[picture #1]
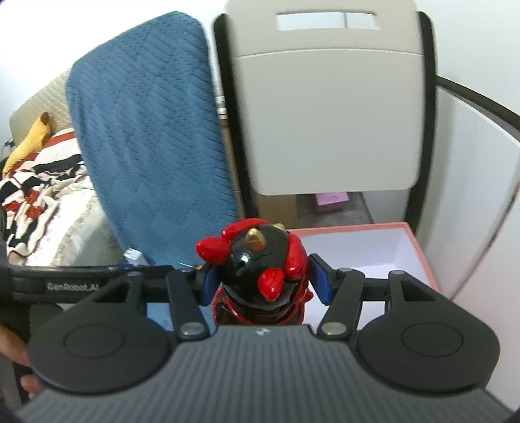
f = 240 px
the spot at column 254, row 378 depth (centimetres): 4.0
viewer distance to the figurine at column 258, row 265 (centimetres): 10.9
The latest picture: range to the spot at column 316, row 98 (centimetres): 32.9
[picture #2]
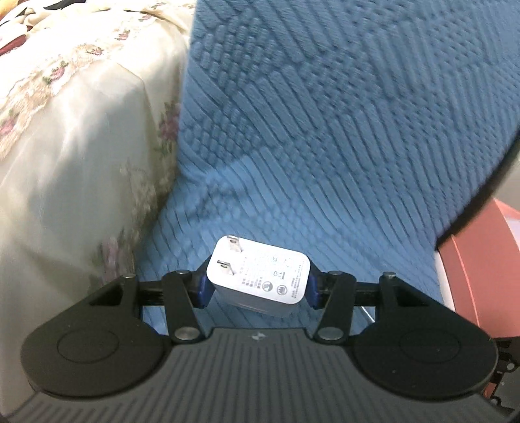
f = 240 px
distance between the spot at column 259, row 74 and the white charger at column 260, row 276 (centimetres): 17.1
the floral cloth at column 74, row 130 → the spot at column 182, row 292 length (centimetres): 11.8
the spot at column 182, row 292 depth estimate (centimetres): 8.6
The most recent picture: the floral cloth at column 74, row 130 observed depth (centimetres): 11.2
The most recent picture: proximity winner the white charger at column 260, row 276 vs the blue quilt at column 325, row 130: white charger
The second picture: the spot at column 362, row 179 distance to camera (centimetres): 25.8
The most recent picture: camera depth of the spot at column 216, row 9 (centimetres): 14.8
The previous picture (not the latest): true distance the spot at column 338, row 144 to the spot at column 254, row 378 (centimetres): 36.6
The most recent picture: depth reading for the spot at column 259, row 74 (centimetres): 19.4
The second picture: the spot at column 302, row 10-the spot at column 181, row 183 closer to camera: spot at column 302, row 10
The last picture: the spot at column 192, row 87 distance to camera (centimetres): 20.0
